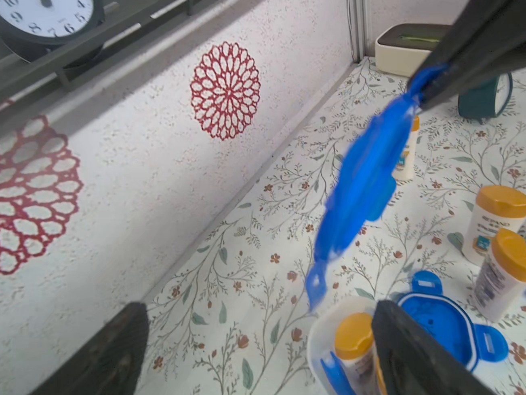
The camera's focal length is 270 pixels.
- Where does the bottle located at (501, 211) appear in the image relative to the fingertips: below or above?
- above
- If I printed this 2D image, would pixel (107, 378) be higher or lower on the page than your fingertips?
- lower
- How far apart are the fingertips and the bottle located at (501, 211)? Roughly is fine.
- approximately 31 cm
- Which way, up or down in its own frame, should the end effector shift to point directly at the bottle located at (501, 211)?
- down
